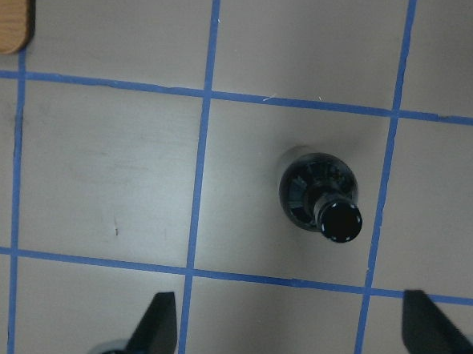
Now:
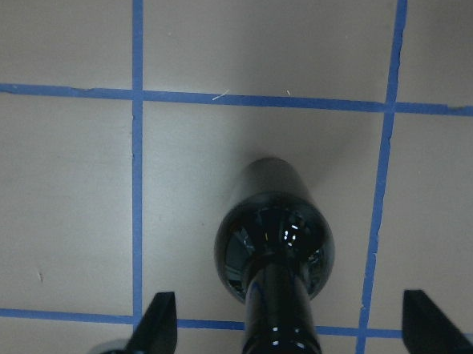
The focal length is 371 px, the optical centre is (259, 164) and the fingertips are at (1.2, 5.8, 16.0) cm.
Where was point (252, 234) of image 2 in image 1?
[305, 179]
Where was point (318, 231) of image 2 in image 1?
[350, 181]
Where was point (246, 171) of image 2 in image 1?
[285, 155]
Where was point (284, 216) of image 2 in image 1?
[327, 167]
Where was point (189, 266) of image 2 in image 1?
[235, 228]
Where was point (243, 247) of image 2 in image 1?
[299, 187]
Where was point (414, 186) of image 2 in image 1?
[411, 174]
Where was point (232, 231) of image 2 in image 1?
[291, 179]
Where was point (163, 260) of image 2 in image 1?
[215, 223]
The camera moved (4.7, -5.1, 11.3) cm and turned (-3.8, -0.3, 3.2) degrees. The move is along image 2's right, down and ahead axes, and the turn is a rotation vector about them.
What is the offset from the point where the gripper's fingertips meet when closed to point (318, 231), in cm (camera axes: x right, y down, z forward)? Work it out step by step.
Same point in image 1: (350, 181)
Lens distortion: small
With the camera's turn undone = (350, 181) rotated by (3.8, 0.3, -3.2) degrees = (352, 151)
Disparity in y = 151 − 231 = -80 px
Pixels from centre = 151 − 164 = -13 px
Depth = (focal length × move down − pixels from centre × move ahead) ÷ disparity = (371 × (-5.1) − (-13) × 11.3) ÷ (-80) = (-1892.1 − (-146.9)) ÷ (-80) = -1745.2 ÷ (-80) = 21.8 cm
Right of the camera = (x − centre x) × depth ÷ focal length = (318 − 259) × 21.8 ÷ 371 = 3.5 cm
Down from the camera = (y − centre y) × depth ÷ focal length = (231 − 164) × 21.8 ÷ 371 = 3.9 cm
From the fingertips = (right, down, depth) − fingertips = (3.5, 3.9, 21.8) − (1.2, 5.8, 16.0) = (2.3, -1.9, 5.8) cm
Between the fingers? no
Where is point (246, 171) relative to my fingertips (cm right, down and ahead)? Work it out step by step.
Same point in image 1: (285, 155)
Lens distortion: small
With the camera's turn undone = (285, 155) rotated by (3.8, 0.3, -3.2) degrees = (286, 129)
Disparity in y = 129 − 171 = -42 px
Pixels from centre = 129 − 164 = -35 px
Depth = (focal length × move down − pixels from centre × move ahead) ÷ disparity = (371 × (-5.1) − (-35) × 11.3) ÷ (-42) = (-1892.1 − (-395.5)) ÷ (-42) = -1496.6 ÷ (-42) = 35.6 cm
Right of the camera = (x − centre x) × depth ÷ focal length = (246 − 259) × 35.6 ÷ 371 = -1.2 cm
Down from the camera = (y − centre y) × depth ÷ focal length = (171 − 164) × 35.6 ÷ 371 = 0.7 cm
From the fingertips = (right, down, depth) − fingertips = (-1.2, 0.7, 35.6) − (1.2, 5.8, 16.0) = (-2.4, -5.1, 19.6) cm
Between the fingers? no
